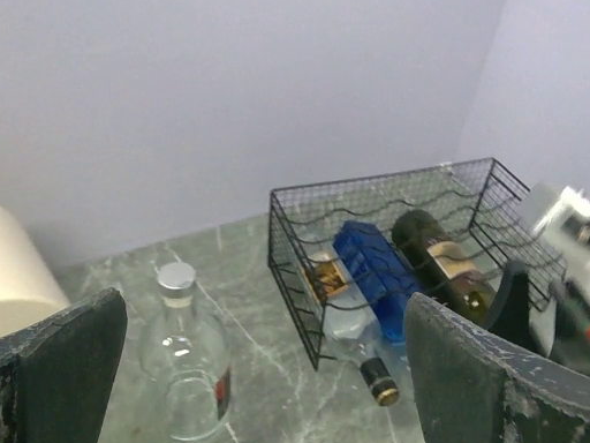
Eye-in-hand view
Q1. What's the camera's distance to the point at <84, 226>? Report lengths in inches. Digits only.
A1. 28.1

Q2. Is it the point at <299, 150> or the point at <299, 318> that's farther from the camera?
A2. point at <299, 150>

Q3. Say whether the point at <541, 178> is located less than 83 inches from the camera that shot this. Yes or no?
A3. Yes

